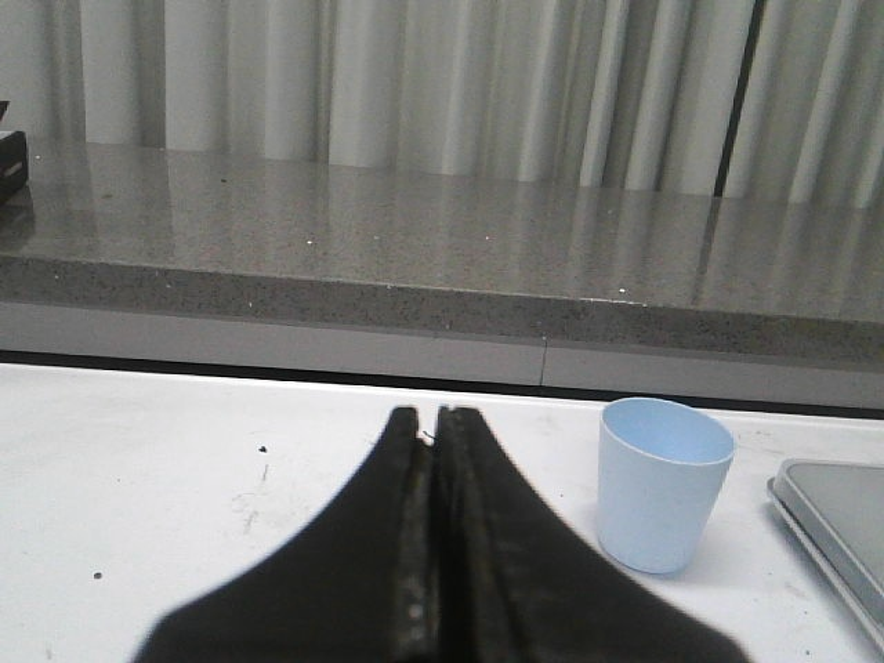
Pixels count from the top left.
What is the remaining forward travel for the fingers to reach the cup? Roughly is fine. Use a full sentence. Ignoring sideways offset, the cup is ahead of the fingertips along the tool axis by 22 centimetres.
To point the jaws dead-on at the cup, how much should they move horizontally and vertically in the end effector's frame? Roughly is fine. Use a full sentence. Aligning the claw with the cup in the gripper's frame takes 13 centimetres to the right and 17 centimetres down.
